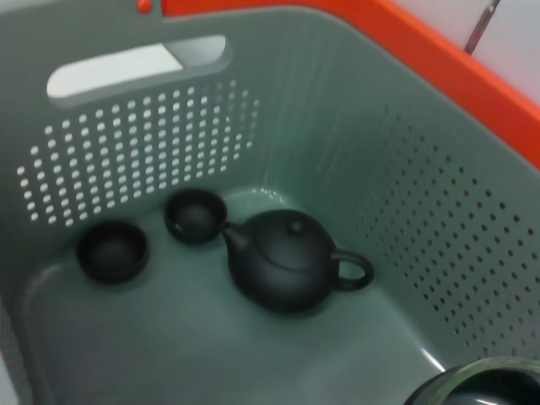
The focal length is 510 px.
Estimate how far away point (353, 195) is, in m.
0.377
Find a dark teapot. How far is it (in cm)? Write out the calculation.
Location: (283, 256)
Edge pixels: (282, 210), (313, 306)
Apparent size = √((313 − 282)² + (306 − 210)²) = 101 px
Real size ≈ 7.0 cm
Distance = focal length × real size / apparent size = 510 × 7.0 / 101 = 35.3 cm
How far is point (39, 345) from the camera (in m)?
0.321
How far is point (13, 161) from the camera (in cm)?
28.4
